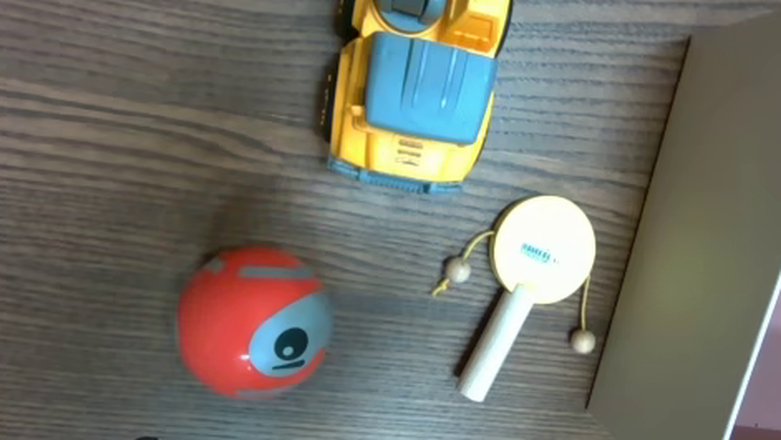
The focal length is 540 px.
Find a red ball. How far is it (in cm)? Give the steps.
Position in the image: (256, 309)
Opposite edges: (178, 322), (330, 322)
Apparent size = 330 − 178 = 152 px
True size ≈ 5.3 cm
Depth = focal length × true size / apparent size = 540 × 5.3 / 152 = 18.8 cm
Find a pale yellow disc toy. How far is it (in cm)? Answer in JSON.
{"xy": [543, 248], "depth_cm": 24.8}
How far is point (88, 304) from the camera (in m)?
0.23
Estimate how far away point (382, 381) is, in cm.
25.9
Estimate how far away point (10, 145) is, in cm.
20.8
